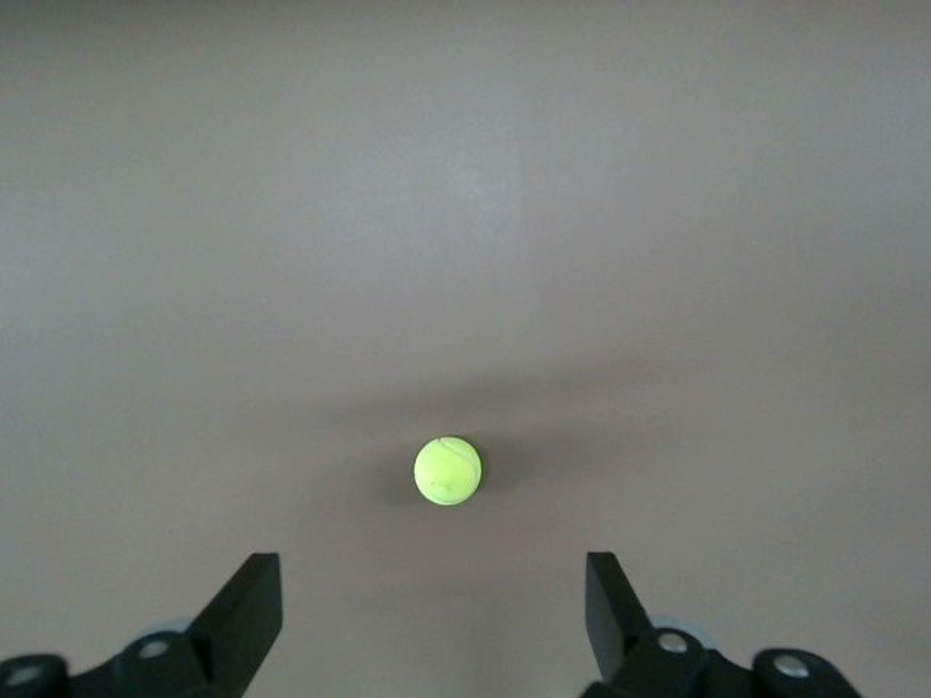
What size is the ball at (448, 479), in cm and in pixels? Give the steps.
Actual size ~ 6.5 cm
Opposite edges: (448, 436), (448, 505)
Size in pixels = 505 - 436 = 69 px
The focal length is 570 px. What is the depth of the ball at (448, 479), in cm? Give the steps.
Distance from the camera = focal length * actual size / size in pixels = 570 * 6.5 / 69 = 53.7 cm
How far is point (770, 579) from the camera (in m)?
0.585
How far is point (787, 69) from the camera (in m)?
0.499
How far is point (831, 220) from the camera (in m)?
0.523
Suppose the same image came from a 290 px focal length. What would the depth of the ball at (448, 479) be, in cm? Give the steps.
Distance from the camera = focal length * actual size / size in pixels = 290 * 6.5 / 69 = 27.3 cm
